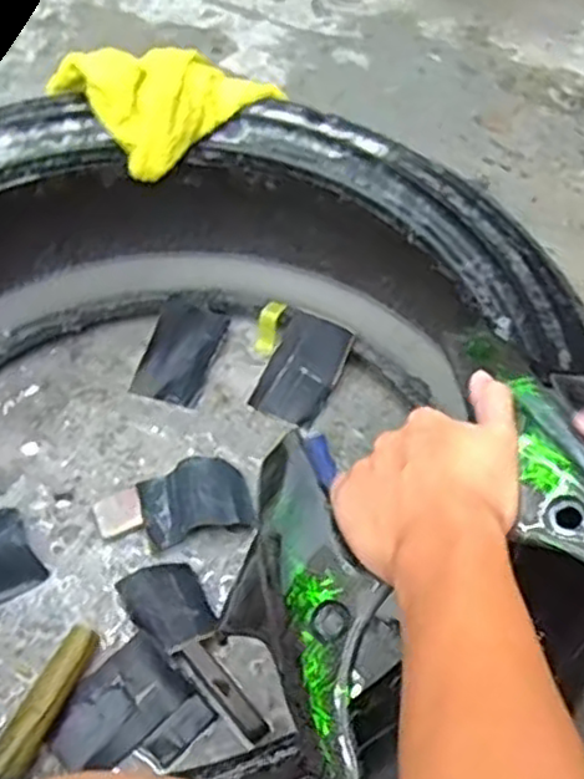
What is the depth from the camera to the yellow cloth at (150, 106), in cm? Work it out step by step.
Edges: (47, 93), (285, 94)
Physical size across the view ≈ 21.1 cm
Size in pixels = sqrt((285 - 47)^2 + (94 - 93)^2) = 238 px
Focal length ≈ 820 px
Distance = focal length * physical size / size in pixels = 820 * 21.1 / 238 = 72.7 cm
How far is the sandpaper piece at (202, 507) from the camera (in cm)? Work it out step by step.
Edges: (141, 515), (248, 487)
Physical size across the view ≈ 10.2 cm
Size in pixels = sqrt((248 - 141)^2 + (515 - 487)^2) = 111 px
Distance = focal length * physical size / size in pixels = 820 * 10.2 / 111 = 75.4 cm
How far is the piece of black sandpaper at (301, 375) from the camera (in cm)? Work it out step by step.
Edges: (327, 320), (280, 419)
Physical size across the view ≈ 11.3 cm
Size in pixels = sqrt((327 - 280)^2 + (419 - 320)^2) = 110 px
Distance = focal length * physical size / size in pixels = 820 * 11.3 / 110 = 84.2 cm
